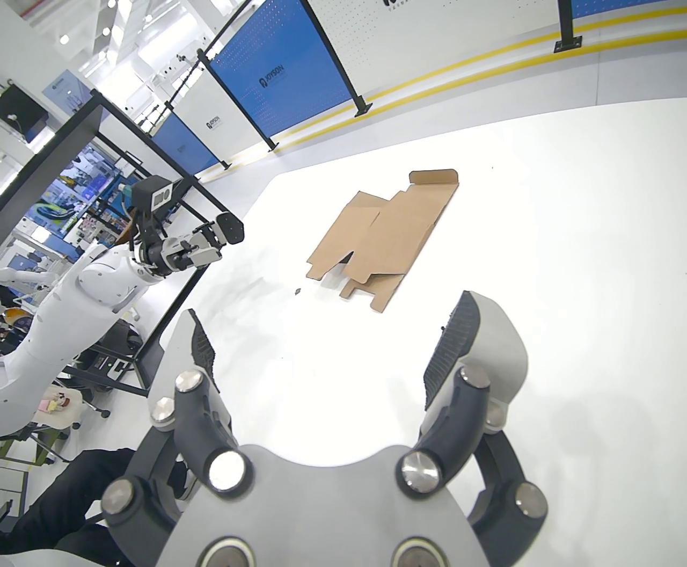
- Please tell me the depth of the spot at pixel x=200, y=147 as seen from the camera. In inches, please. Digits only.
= 113.7
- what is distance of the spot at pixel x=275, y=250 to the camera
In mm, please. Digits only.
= 557
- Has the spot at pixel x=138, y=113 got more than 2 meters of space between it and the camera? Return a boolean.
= true
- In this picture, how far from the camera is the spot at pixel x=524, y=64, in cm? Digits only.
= 119.8
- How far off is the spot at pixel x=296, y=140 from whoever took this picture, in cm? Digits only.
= 227.8
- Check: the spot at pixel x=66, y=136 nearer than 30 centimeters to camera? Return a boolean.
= false
